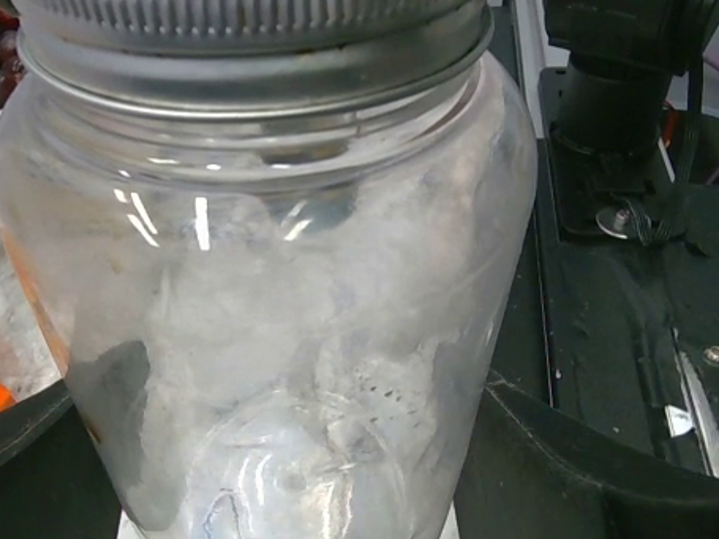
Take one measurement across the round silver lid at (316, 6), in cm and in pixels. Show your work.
True size ≈ 4.5 cm
Endpoints: (18, 8), (484, 5)
Size in pixels = √((484 − 18)² + (8 − 5)²) = 466 px
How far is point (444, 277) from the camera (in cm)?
6.7
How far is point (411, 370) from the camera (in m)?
0.07
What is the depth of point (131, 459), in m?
0.09
